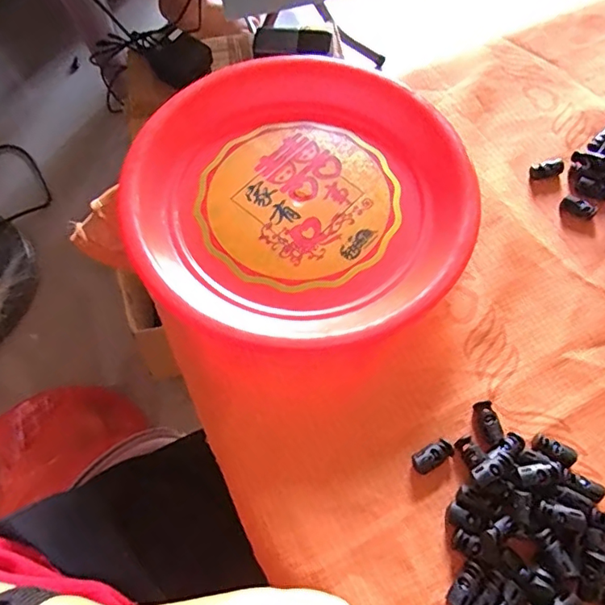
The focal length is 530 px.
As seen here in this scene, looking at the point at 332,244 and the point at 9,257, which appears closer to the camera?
the point at 332,244

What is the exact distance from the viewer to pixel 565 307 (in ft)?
1.313

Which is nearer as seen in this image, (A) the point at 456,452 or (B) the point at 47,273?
(A) the point at 456,452

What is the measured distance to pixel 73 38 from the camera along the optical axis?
119.6cm

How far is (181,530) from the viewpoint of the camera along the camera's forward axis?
0.410 metres

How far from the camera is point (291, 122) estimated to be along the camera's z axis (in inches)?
17.61

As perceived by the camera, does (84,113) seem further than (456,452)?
Yes

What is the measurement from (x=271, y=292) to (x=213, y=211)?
0.271 feet

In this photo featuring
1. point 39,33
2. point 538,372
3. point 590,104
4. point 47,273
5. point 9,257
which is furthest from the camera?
point 39,33

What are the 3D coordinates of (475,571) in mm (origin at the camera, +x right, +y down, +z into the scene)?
(104, 161, 318)

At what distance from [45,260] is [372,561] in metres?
0.941

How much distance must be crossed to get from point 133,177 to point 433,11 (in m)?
0.998

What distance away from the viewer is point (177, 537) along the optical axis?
0.408 meters

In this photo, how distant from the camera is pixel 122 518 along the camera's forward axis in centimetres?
40.9

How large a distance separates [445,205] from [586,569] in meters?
0.254

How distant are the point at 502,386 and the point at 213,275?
221 millimetres

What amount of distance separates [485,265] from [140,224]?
0.854 feet

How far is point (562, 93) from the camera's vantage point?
491 millimetres

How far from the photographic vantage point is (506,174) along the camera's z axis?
44.8cm

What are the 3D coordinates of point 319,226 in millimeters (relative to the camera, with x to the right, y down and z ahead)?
(13, -58, 402)

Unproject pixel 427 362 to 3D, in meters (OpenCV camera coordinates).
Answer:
(0.089, 0.043, 0.376)

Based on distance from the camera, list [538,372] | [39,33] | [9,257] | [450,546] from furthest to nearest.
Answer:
[39,33]
[9,257]
[538,372]
[450,546]

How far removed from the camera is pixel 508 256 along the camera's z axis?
0.414m
